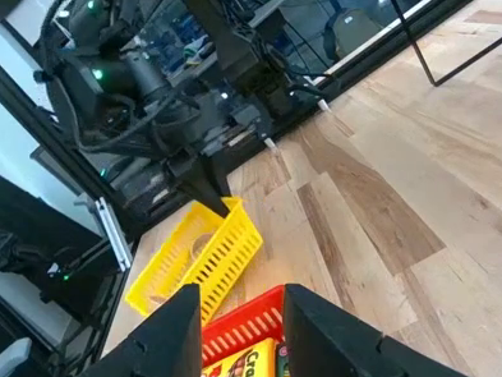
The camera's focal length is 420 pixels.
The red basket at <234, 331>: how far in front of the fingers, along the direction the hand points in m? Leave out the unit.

0.171

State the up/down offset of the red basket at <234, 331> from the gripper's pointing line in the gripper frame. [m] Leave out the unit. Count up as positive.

-0.126

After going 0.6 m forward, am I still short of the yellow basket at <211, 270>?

No

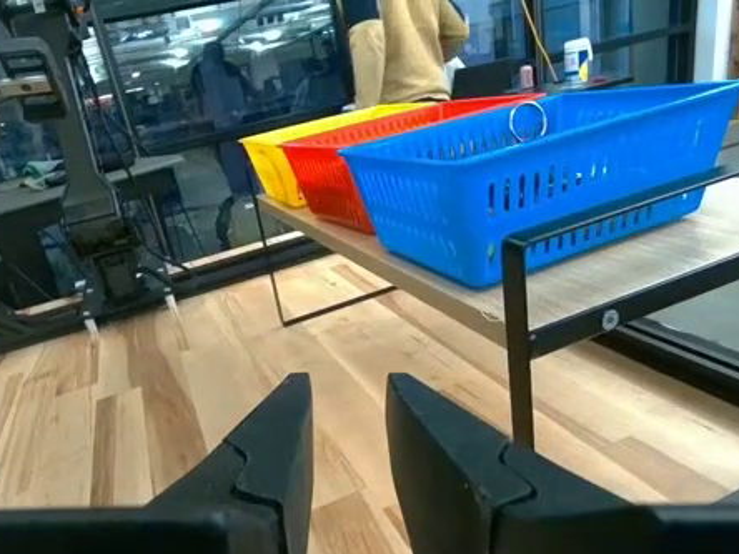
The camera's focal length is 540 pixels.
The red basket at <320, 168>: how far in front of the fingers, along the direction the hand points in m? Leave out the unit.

0.264

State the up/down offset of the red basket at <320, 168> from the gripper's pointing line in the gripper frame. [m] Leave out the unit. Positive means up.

+0.014

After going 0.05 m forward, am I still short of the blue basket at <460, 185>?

Yes

